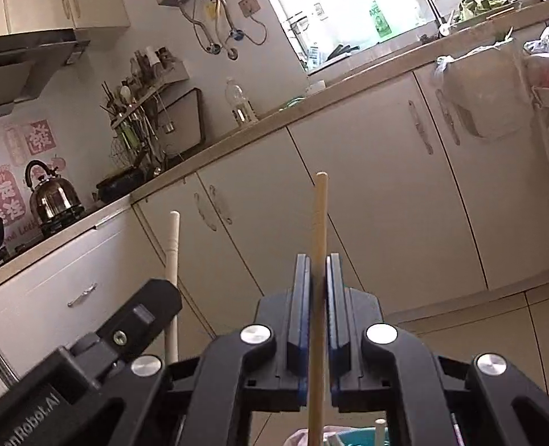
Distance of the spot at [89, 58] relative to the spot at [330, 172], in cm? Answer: 167.5 centimetres
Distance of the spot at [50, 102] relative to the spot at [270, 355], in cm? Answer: 205.6 centimetres
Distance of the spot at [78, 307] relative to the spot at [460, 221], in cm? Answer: 121.7 centimetres
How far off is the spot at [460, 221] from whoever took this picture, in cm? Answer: 84.3 centimetres
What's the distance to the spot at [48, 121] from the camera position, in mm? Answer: 1555 millimetres
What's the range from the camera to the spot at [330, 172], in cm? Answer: 94.6 centimetres
